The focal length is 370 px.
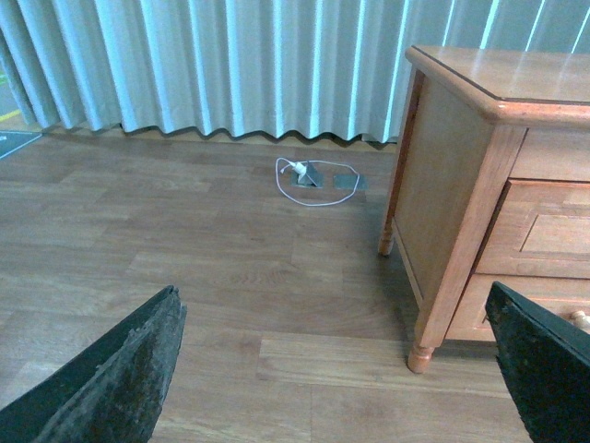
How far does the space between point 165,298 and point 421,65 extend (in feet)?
2.184

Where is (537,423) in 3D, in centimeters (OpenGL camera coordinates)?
(5.4, -4.3, -8.1)

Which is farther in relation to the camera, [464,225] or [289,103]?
[289,103]

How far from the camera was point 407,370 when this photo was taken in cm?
70.0

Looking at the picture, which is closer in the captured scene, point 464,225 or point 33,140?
point 464,225

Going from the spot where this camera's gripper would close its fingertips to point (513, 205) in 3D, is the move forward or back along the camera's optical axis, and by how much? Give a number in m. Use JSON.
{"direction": "forward", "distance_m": 0.360}

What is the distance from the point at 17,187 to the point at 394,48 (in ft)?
4.702

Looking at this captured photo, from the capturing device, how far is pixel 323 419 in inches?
24.27

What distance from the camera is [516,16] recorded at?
4.215ft

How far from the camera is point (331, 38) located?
141.8 cm

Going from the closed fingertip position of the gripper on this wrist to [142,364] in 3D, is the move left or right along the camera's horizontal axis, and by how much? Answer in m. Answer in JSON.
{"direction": "left", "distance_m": 0.043}

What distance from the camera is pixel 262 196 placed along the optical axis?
1.247m

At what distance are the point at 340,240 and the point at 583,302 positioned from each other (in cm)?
59.2

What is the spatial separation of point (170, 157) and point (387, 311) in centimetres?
107.2

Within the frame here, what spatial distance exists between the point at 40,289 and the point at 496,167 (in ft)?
3.141

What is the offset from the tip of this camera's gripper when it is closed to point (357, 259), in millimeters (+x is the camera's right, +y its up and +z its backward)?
(157, -70, -885)

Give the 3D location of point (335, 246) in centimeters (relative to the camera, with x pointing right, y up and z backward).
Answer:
(11.2, -5.6, -103.0)

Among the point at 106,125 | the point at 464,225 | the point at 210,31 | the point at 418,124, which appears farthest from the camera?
the point at 106,125

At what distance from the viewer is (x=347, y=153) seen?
5.212 feet

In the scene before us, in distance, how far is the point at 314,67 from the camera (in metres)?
1.440

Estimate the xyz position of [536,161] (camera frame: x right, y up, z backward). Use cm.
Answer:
(28.5, 7.6, -42.9)

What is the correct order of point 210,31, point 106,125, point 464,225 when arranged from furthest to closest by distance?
1. point 106,125
2. point 210,31
3. point 464,225

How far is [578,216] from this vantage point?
474mm

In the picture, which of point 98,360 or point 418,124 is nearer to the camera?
point 98,360

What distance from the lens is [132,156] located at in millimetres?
1471

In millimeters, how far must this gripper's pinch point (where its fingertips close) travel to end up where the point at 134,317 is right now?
50

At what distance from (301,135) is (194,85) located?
501mm
